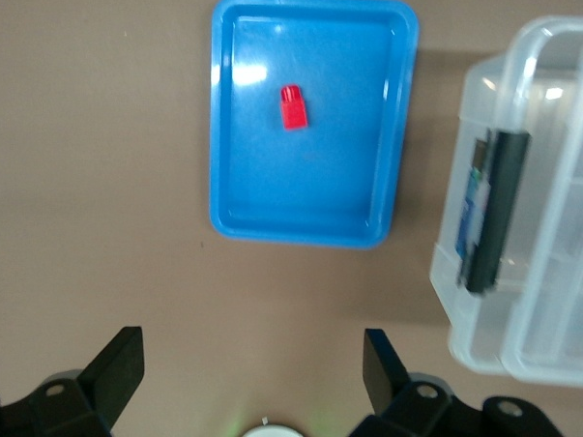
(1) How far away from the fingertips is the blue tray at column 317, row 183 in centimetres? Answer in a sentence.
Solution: The gap between the jaw tips and the blue tray at column 317, row 183 is about 41cm.
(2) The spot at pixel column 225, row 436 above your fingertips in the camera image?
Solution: No.
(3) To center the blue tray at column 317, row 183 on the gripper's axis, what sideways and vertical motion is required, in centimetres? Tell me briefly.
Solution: Move the gripper 7cm right and 7cm up.
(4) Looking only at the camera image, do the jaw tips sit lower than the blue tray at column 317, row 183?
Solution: Yes.
